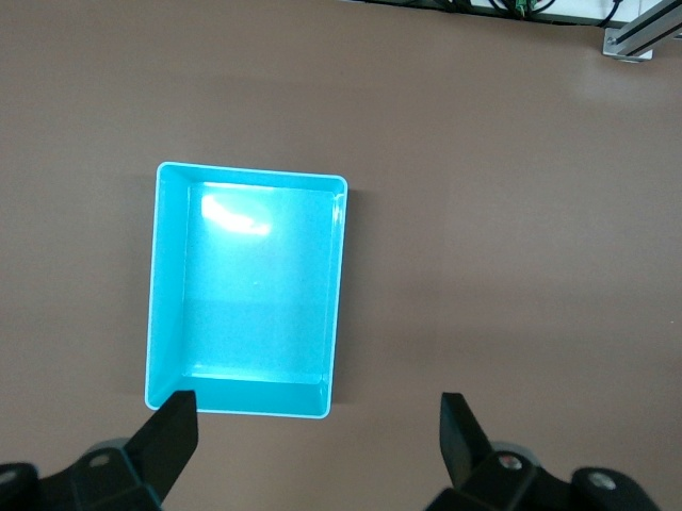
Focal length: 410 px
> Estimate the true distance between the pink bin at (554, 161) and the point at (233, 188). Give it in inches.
The camera can't see the pink bin from here.
> Depth to the blue bin, please. Give it in inches.
The blue bin is at a depth of 22.4 inches.
